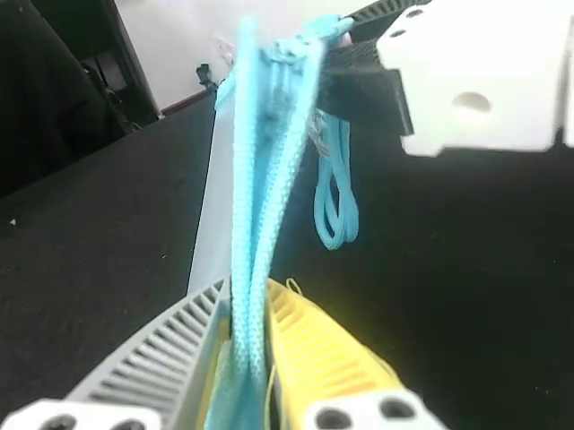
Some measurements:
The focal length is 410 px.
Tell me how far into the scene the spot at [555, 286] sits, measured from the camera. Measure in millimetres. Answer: About 251 mm from the camera.
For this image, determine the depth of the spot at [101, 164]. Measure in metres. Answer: It's about 0.415 m away.
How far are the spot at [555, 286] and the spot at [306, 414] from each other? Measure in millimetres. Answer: 244 mm or so.
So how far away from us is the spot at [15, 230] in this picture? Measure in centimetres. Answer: Maybe 37.5 cm.
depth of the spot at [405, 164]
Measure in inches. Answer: Maybe 13.4 in.
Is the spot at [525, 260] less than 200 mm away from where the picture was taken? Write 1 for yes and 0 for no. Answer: 0
